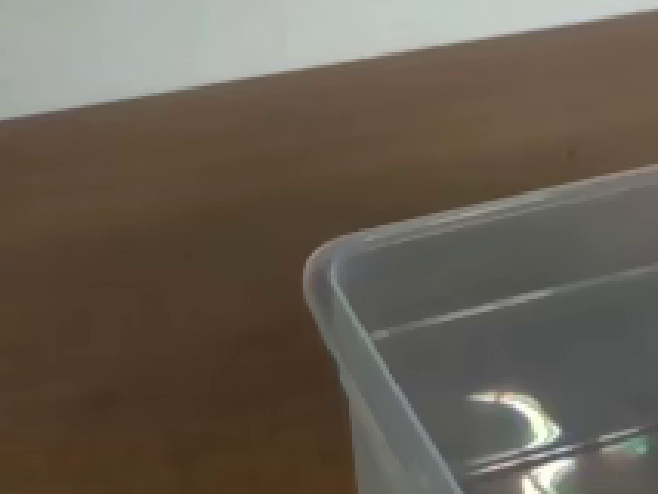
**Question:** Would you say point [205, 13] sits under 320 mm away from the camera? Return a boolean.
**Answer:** False

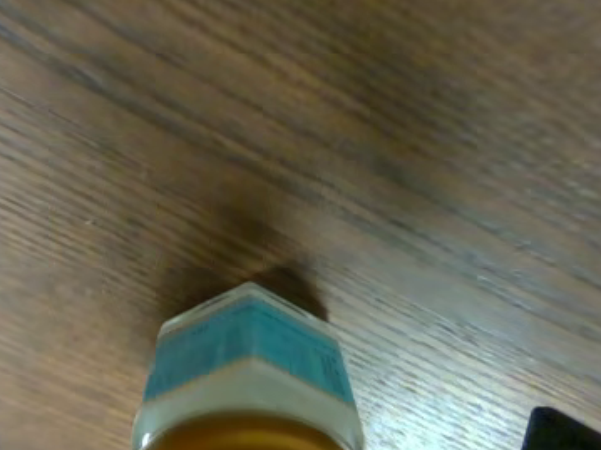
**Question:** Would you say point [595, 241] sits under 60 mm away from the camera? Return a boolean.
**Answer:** False

